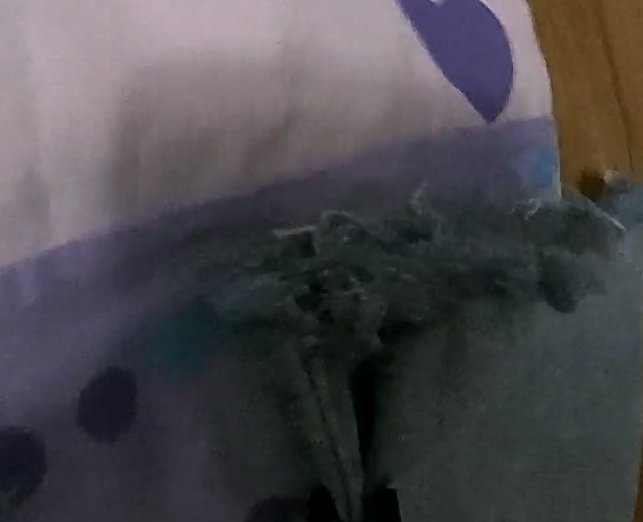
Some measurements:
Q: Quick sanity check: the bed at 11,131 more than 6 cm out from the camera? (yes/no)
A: Yes.
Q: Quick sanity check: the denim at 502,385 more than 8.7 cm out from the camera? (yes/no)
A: Yes.
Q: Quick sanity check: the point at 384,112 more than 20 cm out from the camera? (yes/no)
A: No.
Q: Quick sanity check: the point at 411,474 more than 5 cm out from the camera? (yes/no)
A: Yes.
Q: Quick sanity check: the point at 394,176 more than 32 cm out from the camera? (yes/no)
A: No.
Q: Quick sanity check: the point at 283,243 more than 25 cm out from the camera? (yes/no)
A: No.
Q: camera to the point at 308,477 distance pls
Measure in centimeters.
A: 11.9 cm.
